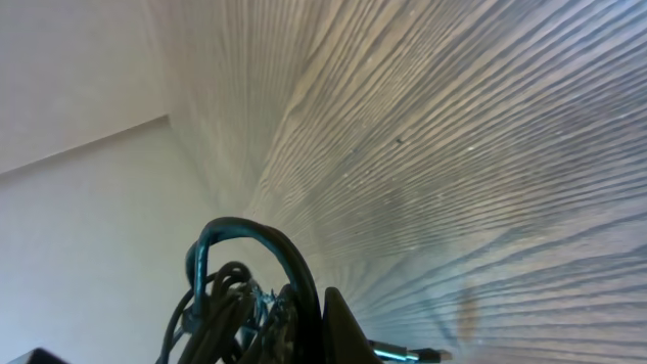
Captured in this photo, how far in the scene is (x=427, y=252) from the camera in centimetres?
24.3

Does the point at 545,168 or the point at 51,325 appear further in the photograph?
the point at 51,325

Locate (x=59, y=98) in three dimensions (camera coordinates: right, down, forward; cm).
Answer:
(-51.8, -16.4, 63.9)

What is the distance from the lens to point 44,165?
83.7 centimetres

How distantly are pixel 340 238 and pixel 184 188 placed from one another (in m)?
0.71

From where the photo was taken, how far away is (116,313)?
0.79 meters

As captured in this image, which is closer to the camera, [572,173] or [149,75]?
[572,173]

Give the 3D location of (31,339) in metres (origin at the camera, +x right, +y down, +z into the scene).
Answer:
(-0.653, 0.353, 0.731)

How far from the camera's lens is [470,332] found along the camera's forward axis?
0.25 m

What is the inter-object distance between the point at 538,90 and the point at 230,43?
29.7 cm

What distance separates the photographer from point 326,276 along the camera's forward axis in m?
0.47

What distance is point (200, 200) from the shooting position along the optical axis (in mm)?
939

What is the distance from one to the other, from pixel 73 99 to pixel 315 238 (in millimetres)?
599

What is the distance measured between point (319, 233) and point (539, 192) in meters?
0.28

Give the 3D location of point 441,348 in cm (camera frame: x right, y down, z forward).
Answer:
(10.6, 15.0, 29.9)

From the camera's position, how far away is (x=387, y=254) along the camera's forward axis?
0.963 feet

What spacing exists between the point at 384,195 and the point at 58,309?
885 mm

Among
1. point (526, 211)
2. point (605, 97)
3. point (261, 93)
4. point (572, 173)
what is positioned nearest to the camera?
point (605, 97)

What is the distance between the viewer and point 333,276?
442mm

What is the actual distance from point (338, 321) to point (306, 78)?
219 mm

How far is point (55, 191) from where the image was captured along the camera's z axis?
32.66 inches

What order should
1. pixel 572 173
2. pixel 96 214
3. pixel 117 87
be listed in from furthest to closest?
pixel 96 214 → pixel 117 87 → pixel 572 173

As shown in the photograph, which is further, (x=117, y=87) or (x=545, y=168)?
(x=117, y=87)
